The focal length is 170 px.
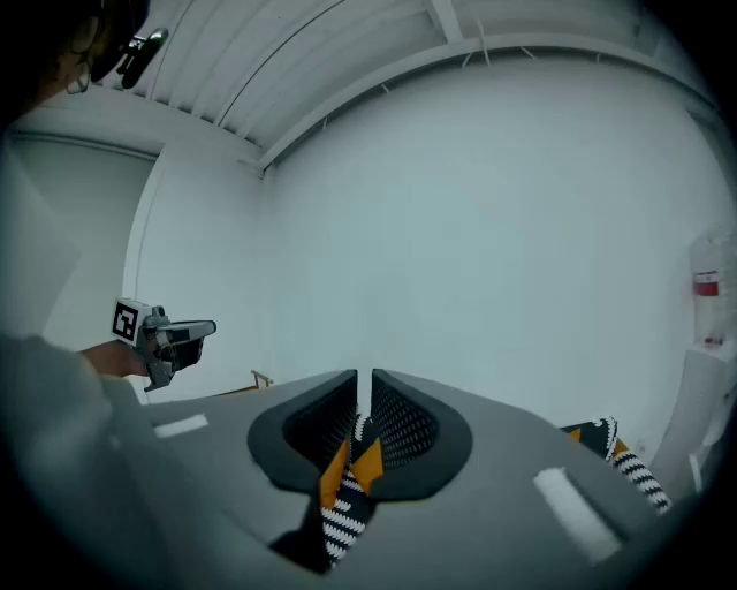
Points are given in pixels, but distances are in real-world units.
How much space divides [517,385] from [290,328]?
1.32 metres

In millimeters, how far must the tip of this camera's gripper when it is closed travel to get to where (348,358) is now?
870

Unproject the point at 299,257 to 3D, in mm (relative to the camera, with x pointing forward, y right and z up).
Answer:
(1154, -478, 240)

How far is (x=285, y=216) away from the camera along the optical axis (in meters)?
1.29

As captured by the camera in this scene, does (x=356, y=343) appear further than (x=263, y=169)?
No

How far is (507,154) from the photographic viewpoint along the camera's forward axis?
53.0 cm

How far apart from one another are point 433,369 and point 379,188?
36.78 inches

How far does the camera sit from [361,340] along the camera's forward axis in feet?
2.87

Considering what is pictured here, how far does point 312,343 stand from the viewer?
1.06 m

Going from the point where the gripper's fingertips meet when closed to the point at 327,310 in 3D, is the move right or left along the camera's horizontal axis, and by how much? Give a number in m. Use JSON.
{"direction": "left", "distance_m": 0.233}

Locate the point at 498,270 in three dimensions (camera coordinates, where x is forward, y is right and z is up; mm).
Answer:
(578, 498, 84)

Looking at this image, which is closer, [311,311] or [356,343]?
[356,343]

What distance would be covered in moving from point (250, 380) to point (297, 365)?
0.53 metres

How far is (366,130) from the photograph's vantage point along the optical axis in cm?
91.9

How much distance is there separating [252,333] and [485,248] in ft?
5.48

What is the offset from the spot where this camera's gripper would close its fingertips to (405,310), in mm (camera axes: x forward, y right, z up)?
(658, 174, -30)

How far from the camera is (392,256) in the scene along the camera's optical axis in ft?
2.65

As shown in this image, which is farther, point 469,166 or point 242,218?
point 242,218

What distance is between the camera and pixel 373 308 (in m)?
0.85

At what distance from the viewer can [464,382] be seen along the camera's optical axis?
61.9cm

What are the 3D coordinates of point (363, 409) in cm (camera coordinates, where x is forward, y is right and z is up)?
(84.3, -2.9, -64.1)

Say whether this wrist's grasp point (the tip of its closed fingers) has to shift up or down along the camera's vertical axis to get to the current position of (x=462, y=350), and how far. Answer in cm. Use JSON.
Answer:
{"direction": "down", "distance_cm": 18.5}

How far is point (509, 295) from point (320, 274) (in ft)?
3.17

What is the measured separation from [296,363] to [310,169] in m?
1.47

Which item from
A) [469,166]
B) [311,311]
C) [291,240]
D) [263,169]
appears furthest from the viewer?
[263,169]

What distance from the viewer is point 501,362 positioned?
21.75 inches

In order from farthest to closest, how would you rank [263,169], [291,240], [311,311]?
1. [263,169]
2. [291,240]
3. [311,311]
